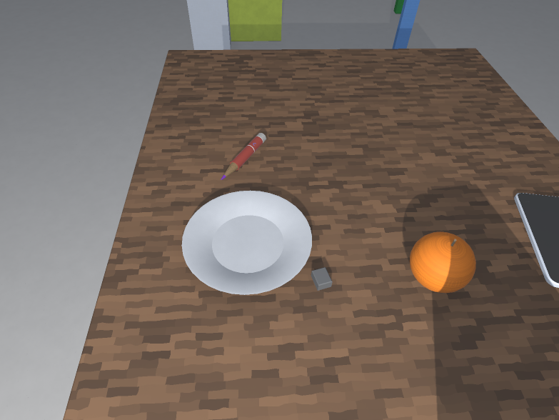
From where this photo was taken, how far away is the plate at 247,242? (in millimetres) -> about 488 mm
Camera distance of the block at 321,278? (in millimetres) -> about 444 mm
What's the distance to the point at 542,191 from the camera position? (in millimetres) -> about 569 mm
